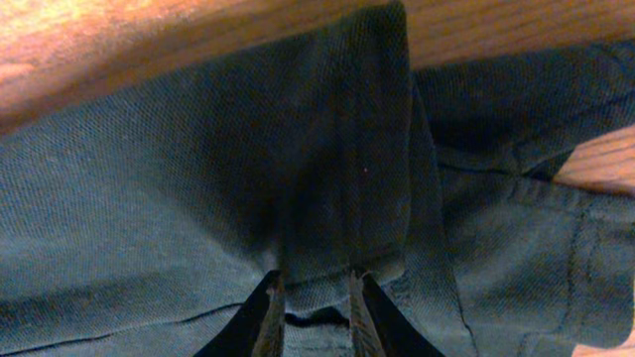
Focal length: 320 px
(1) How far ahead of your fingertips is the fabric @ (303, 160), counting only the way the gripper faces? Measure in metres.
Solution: Approximately 0.015 metres.
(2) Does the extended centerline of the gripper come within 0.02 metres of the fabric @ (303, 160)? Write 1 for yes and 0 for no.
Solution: 0
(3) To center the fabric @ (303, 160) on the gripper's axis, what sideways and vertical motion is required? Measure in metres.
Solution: Left: 0.003 metres; up: 0.037 metres.
